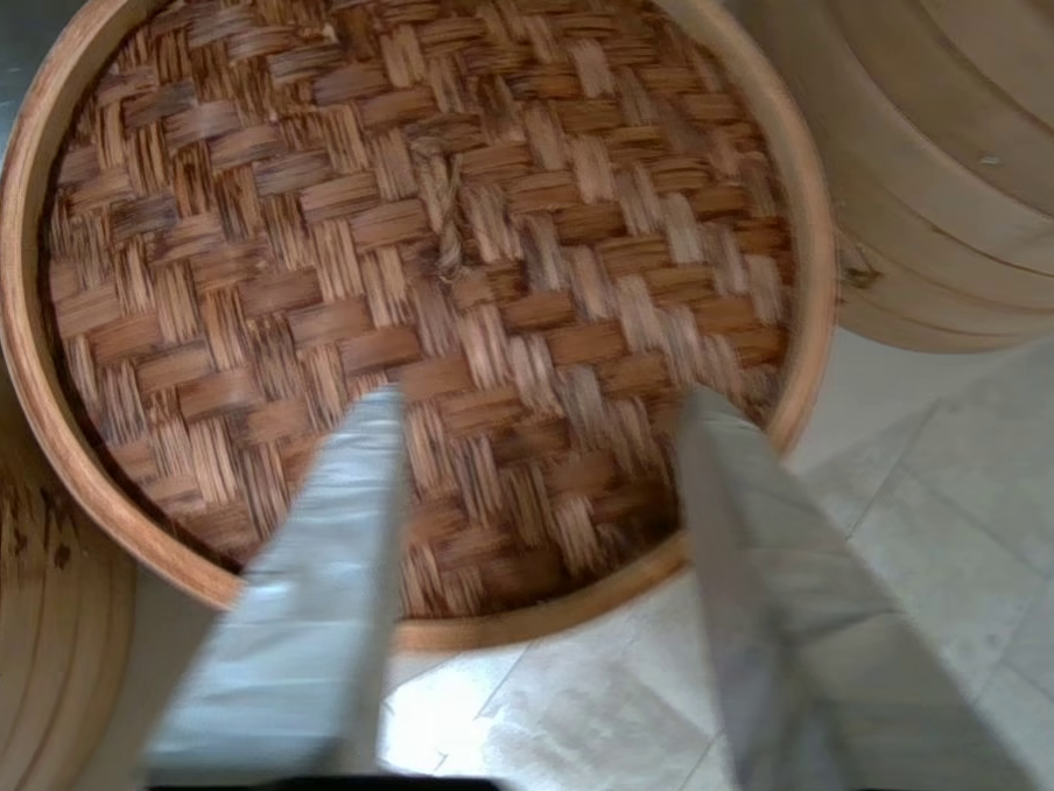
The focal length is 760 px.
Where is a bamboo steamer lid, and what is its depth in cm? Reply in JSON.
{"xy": [469, 200], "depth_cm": 24.5}
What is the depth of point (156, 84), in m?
0.253
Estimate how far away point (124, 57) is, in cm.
25.7
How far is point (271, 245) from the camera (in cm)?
23.9
